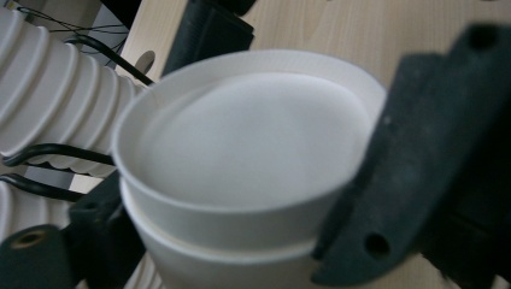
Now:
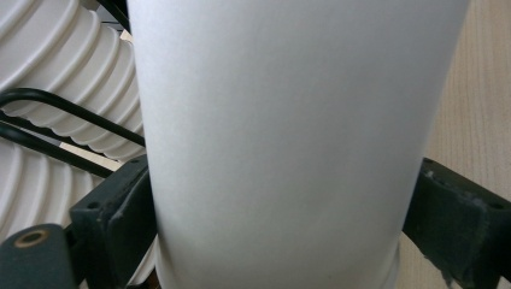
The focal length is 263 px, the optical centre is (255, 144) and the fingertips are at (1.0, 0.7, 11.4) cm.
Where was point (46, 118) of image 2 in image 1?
[64, 162]
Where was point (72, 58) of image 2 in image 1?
[79, 110]
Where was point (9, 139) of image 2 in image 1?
[34, 193]
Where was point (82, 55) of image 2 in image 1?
[87, 105]
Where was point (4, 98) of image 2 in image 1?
[26, 154]
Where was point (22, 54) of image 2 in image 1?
[35, 117]
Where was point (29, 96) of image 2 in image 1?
[46, 151]
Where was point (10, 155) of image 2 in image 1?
[37, 205]
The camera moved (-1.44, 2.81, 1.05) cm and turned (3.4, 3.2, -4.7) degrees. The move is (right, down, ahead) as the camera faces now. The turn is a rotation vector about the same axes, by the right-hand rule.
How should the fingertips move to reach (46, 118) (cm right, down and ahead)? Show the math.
In image 1: (64, 162)
Lens distortion: small
With the camera's turn undone = (64, 162) rotated by (-3.4, -3.2, 4.7) degrees = (38, 162)
Shift in y = 162 − 118 = 44 px
Pixels from centre = 162 − 144 = 18 px
Depth = (focal length × move down − pixels from centre × move ahead) / shift = (263 × 2.81 − 18 × 1.05) / 44 = (739.03 − 18.9) / 44 = 720.13 / 44 = 16.4 cm
Right of the camera ≈ -13.2 cm
Down from the camera ≈ -1.7 cm
Offset = (right, down, depth) − fingertips = (-13.2, -1.7, 16.4) − (1.0, 0.7, 11.4) = (-14.2, -2.4, 5.0) cm
Between the fingers? no
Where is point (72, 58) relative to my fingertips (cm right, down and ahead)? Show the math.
In image 1: (79, 110)
Lens distortion: small
With the camera's turn undone = (79, 110) rotated by (-3.4, -3.2, 4.7) degrees = (61, 109)
Shift in y = 109 − 58 = 51 px
Pixels from centre = 109 − 144 = -35 px
Depth = (focal length × move down − pixels from centre × move ahead) / shift = (263 × 2.81 − (-35) × 1.05) / 51 = (739.03 − (-36.75)) / 51 = 775.78 / 51 = 15.2 cm
Right of the camera ≈ -10.7 cm
Down from the camera ≈ -5.1 cm
Offset = (right, down, depth) − fingertips = (-10.7, -5.1, 15.2) − (1.0, 0.7, 11.4) = (-11.7, -5.8, 3.8) cm
Between the fingers? no
